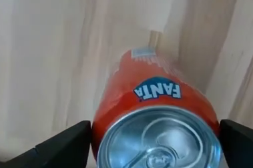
The upright orange Fanta can located at x=155, y=137 lies roughly 0.7 in from the fingertips.
